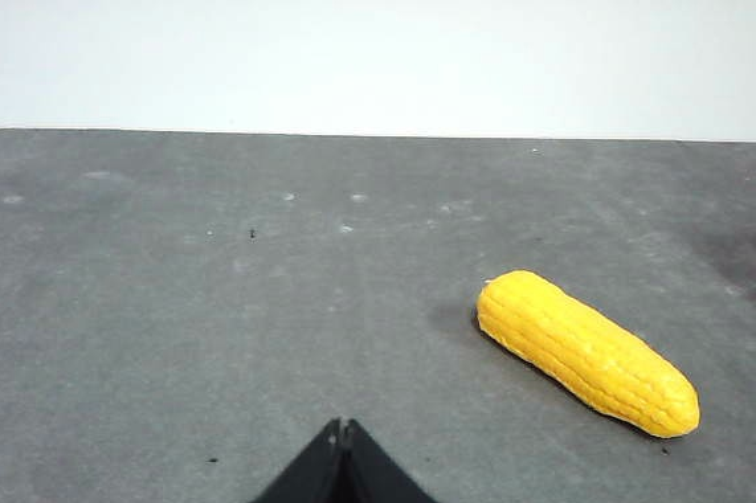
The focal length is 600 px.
### What's the actual width across the corn?
1.7 inches.

### In the real world, how long is the corn?
5.1 inches.

### The corn — depth?
12.1 inches.

